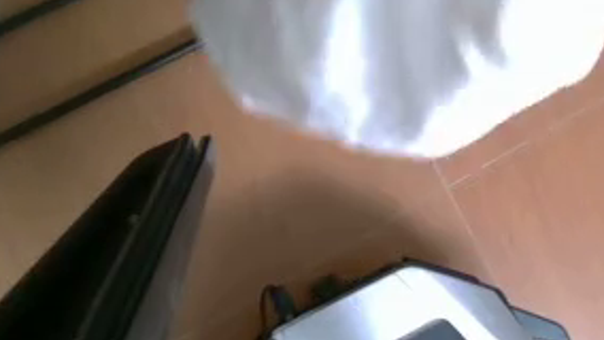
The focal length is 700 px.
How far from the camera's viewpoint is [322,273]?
127.7 cm

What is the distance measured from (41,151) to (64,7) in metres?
0.25

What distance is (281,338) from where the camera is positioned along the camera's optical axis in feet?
3.29

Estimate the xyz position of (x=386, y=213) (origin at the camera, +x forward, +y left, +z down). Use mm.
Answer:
(1296, -157, 81)

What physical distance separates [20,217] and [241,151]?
14.76 inches

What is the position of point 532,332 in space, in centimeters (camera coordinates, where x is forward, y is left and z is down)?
(109.1, -37.2, 26.4)

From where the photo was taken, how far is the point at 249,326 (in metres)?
1.26

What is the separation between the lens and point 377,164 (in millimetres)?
1300

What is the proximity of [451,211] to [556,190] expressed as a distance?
221mm

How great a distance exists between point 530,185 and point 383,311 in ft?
1.57

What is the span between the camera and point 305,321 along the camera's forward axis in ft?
3.31

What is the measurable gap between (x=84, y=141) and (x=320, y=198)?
414mm

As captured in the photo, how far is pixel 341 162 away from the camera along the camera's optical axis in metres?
1.30

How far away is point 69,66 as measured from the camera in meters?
1.26

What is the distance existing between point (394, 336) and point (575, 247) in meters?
0.51

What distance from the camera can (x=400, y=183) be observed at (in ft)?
4.28

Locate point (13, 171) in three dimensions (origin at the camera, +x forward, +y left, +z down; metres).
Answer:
(1.242, 0.471, 0.002)

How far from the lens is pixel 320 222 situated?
128.4 cm
